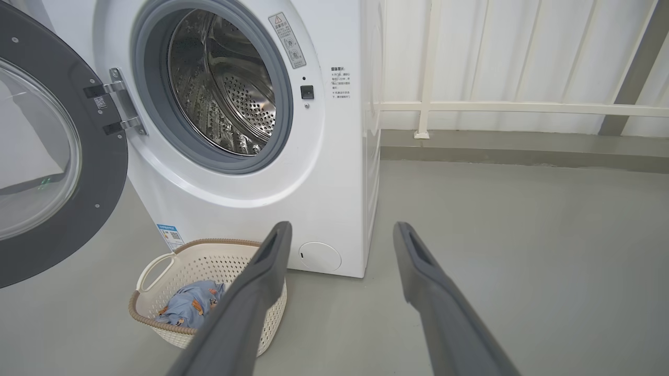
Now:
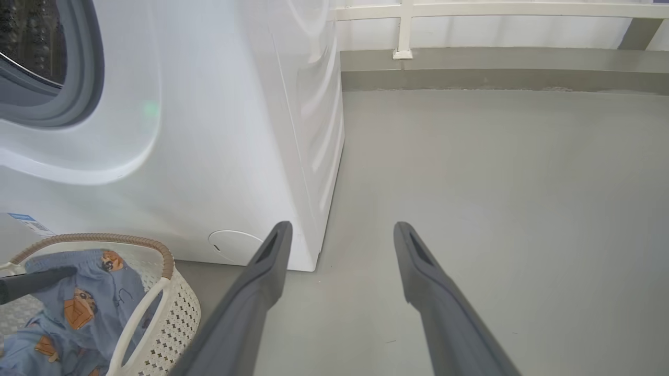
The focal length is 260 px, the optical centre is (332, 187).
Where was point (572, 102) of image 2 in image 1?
[556, 175]
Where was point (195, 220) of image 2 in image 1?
[298, 233]
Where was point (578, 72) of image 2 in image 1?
[561, 153]
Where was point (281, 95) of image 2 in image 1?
[366, 168]
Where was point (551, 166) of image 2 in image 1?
[534, 221]
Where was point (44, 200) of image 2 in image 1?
[200, 216]
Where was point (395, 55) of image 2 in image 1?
[416, 136]
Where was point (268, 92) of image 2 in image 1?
[363, 167]
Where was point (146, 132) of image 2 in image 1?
[291, 181]
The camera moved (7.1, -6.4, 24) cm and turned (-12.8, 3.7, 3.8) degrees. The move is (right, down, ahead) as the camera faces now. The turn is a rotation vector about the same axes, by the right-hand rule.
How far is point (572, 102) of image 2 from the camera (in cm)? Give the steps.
Match in image 1: (556, 175)
Lens distortion: too large to triangulate
Depth ≈ 73.8 cm
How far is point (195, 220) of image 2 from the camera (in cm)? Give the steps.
Match in image 1: (298, 233)
Lens distortion: small
With the camera's turn undone = (298, 233) rotated by (12.8, -3.7, -3.8) degrees = (283, 177)
Disparity in x = 283 − 195 = 88 px
Pixels from centre = 283 − 332 = -49 px
Depth = (focal length × move right − pixels from centre × move ahead) / disparity = (260 × 7.1 − (-49) × 24) / 88 = (1846 − (-1176)) / 88 = 3022 / 88 = 34.3 cm
